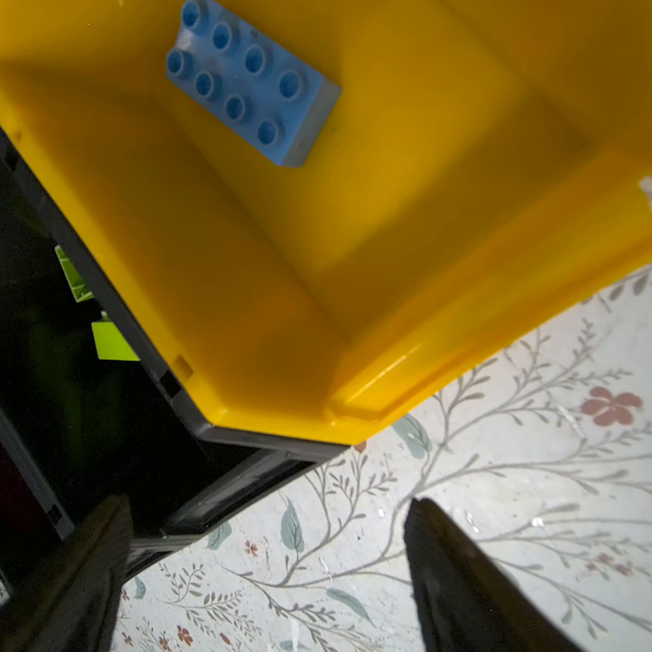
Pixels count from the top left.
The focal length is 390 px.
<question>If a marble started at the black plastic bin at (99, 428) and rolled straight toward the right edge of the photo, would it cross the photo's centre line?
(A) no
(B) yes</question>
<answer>(B)</answer>
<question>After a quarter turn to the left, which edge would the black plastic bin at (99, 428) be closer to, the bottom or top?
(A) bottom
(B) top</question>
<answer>(A)</answer>
